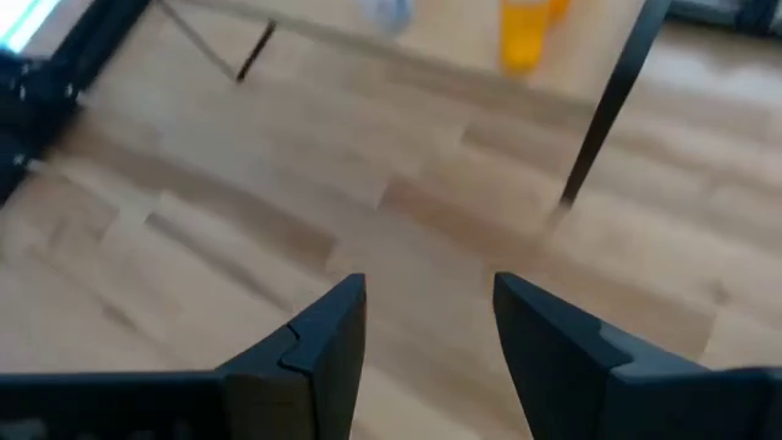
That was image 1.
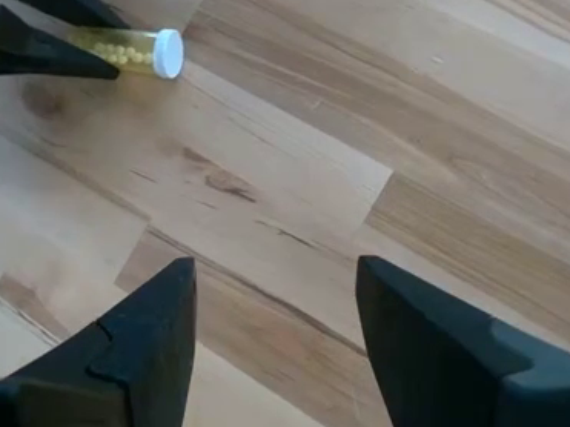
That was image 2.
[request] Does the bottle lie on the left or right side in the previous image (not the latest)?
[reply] right
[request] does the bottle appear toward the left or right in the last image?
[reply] left
